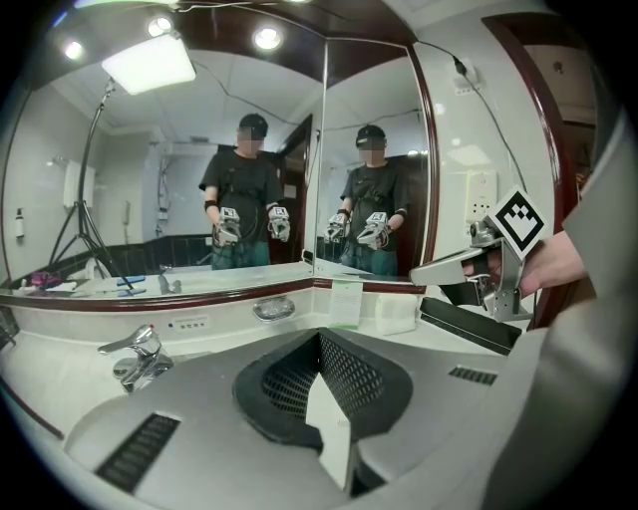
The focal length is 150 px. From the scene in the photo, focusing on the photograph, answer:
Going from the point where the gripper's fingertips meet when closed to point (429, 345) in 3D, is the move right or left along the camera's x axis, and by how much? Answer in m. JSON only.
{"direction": "right", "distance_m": 0.316}

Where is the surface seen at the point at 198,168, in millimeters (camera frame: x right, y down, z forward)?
(-1643, -1200, 1636)

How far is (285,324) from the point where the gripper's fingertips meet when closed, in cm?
37.7

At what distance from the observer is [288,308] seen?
382mm

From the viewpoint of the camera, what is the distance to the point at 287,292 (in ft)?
1.414

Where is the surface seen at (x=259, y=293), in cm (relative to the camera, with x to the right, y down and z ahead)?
(-15.1, 10.9, 38.6)

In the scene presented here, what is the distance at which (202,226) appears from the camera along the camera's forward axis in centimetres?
191.4

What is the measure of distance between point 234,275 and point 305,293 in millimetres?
560

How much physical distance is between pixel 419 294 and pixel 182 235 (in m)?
2.698

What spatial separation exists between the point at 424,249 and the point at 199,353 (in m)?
0.694

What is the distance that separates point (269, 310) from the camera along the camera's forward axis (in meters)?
0.368

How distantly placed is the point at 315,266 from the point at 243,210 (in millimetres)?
692

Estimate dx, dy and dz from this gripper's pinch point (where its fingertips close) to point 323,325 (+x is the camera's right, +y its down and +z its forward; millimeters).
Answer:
(18, 173, 333)

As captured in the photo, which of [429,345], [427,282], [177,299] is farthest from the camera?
[429,345]

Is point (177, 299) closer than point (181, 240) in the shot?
Yes

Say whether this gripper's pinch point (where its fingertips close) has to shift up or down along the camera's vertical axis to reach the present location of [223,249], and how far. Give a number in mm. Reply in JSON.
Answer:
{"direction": "up", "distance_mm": 79}

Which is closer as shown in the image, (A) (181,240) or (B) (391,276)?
(B) (391,276)

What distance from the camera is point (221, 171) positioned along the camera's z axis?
2.542 feet

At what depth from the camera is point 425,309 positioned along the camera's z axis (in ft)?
1.393

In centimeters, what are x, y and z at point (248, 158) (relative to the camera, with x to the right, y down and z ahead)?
(-43.1, -61.6, 83.3)

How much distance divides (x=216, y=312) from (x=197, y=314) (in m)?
0.049

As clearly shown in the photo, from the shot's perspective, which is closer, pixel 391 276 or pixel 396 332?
pixel 396 332

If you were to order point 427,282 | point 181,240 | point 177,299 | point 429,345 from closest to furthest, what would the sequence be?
1. point 427,282
2. point 177,299
3. point 429,345
4. point 181,240

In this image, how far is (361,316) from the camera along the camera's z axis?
1.549 feet

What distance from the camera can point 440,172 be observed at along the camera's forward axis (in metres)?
0.361

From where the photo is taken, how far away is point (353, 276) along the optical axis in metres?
0.470

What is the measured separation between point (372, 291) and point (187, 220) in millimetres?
2497
